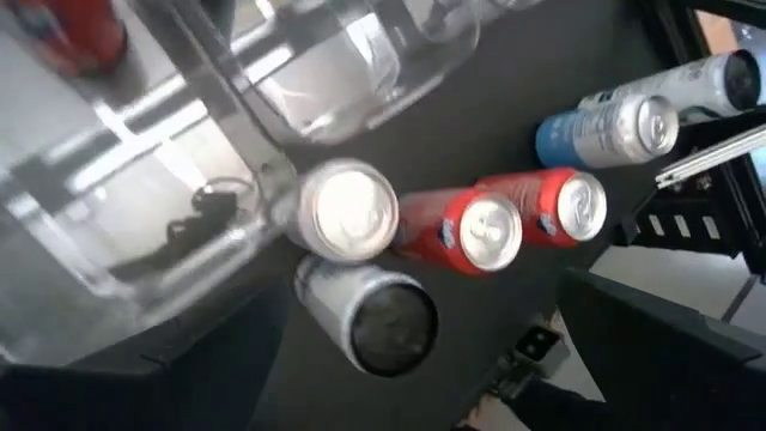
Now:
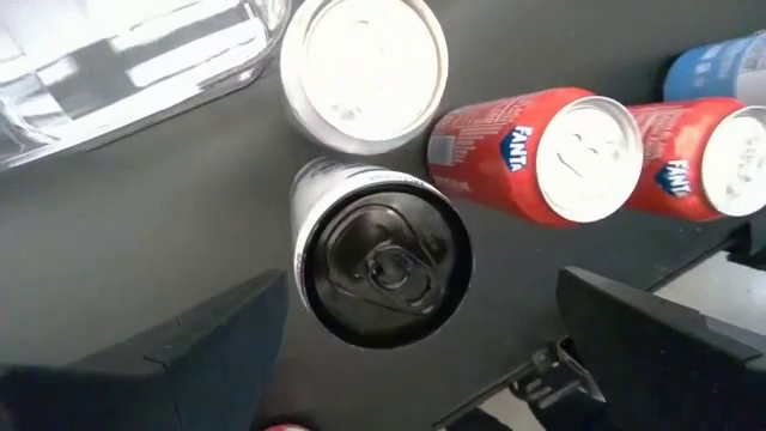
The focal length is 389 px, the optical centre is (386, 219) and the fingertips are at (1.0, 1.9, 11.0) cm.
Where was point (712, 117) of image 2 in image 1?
[557, 184]
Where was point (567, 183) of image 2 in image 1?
[481, 249]
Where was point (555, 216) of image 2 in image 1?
[479, 270]
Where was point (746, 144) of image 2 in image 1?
[581, 195]
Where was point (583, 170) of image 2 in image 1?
[488, 239]
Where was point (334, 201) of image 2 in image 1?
[359, 304]
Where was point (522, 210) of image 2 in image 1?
[458, 269]
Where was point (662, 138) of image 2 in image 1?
[533, 200]
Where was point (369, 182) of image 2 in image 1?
[376, 285]
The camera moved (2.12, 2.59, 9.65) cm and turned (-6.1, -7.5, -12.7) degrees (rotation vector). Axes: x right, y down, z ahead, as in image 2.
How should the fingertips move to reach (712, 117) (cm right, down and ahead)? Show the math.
Match in image 1: (557, 184)
Lens distortion: small
Corrected for the turn = (557, 184) rotated by (6.1, 7.5, 12.7) degrees = (632, 186)
Shift in x = 632 - 712 = -80 px
Pixels from centre = 632 - 386 = 246 px
Depth = (focal length * move right - pixels from centre * move ahead) / shift = (389 * 2.12 - 246 * 9.65) / (-80) = (824.68 - 2373.9) / (-80) = -1549.22 / (-80) = 19.4 cm
Right of the camera ≈ 16.6 cm
Down from the camera ≈ -5.2 cm
Offset = (right, down, depth) - fingertips = (16.6, -5.2, 19.4) - (1.0, 1.9, 11.0) = (15.6, -7.1, 8.4) cm
If I closed now, would that point be between the fingertips? no
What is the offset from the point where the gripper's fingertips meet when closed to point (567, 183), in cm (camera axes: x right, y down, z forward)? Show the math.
Match in image 1: (481, 249)
Lens distortion: small
Corrected for the turn = (481, 249) rotated by (6.1, 7.5, 12.7) degrees = (531, 235)
Shift in y = 235 - 183 = 52 px
Pixels from centre = 235 - 219 = 16 px
Depth = (focal length * move down - pixels from centre * move ahead) / shift = (389 * 2.59 - 16 * 9.65) / 52 = (1007.51 - 154.4) / 52 = 853.11 / 52 = 16.4 cm
Right of the camera = (x - centre x) * depth / focal length = (567 - 386) * 16.4 / 389 = 7.6 cm
Down from the camera = (y - centre y) * depth / focal length = (183 - 219) * 16.4 / 389 = -1.5 cm
Offset = (right, down, depth) - fingertips = (7.6, -1.5, 16.4) - (1.0, 1.9, 11.0) = (6.6, -3.4, 5.4) cm
If I closed now, would that point be between the fingertips? no
